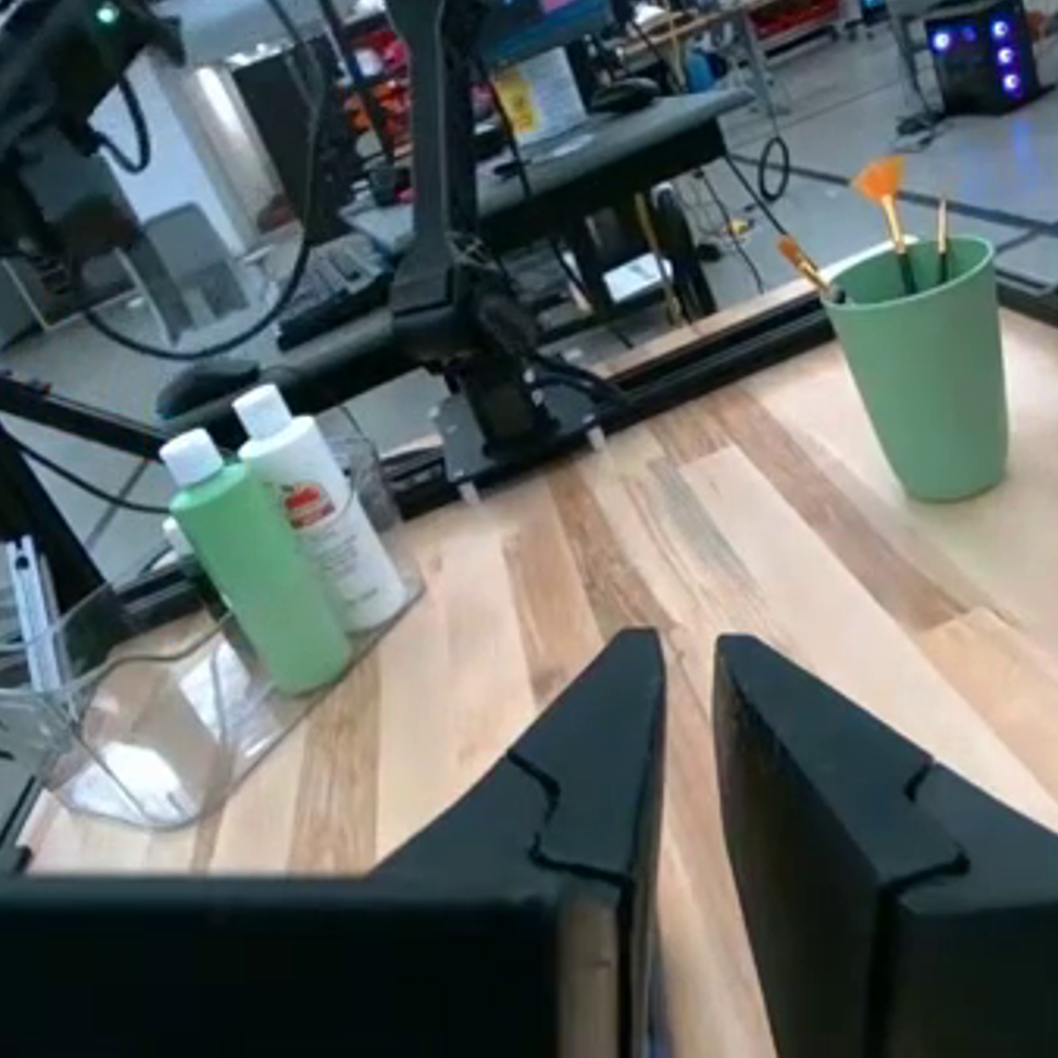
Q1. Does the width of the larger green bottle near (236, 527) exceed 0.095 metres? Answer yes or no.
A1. No.

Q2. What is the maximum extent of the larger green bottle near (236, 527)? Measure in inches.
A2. It's about 6.5 inches long.

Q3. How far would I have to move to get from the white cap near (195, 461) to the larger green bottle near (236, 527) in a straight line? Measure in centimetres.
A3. Straight line: 4.3 centimetres.

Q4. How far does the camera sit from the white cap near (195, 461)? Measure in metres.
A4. The white cap near (195, 461) sits about 0.568 metres away.

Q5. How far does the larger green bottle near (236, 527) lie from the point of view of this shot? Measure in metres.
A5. I'd say 0.570 metres.

